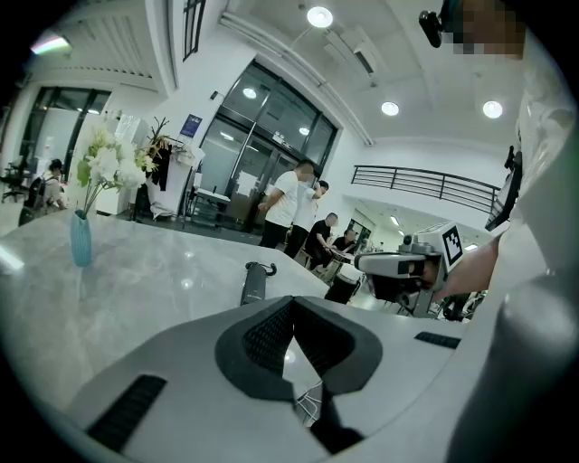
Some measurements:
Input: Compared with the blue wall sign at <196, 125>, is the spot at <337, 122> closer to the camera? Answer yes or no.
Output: No.
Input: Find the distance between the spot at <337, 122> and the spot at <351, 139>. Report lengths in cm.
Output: 82.1 centimetres.
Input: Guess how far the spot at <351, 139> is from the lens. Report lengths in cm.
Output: 405.5 centimetres.
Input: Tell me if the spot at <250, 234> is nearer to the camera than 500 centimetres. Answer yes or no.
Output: Yes.
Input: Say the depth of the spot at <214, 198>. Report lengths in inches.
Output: 102.1 inches.
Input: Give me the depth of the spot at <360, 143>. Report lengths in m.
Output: 4.327 metres.
